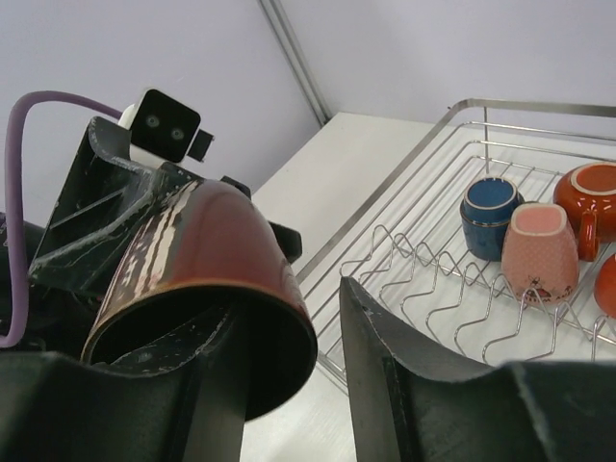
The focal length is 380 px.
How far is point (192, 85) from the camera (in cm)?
71.7
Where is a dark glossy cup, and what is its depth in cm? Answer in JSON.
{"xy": [207, 241], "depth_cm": 11.0}
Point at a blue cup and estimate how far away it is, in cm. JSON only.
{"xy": [489, 217], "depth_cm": 38.7}
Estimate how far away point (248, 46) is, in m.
0.760
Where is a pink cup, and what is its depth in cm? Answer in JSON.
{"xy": [539, 252], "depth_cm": 33.4}
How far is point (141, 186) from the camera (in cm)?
14.0
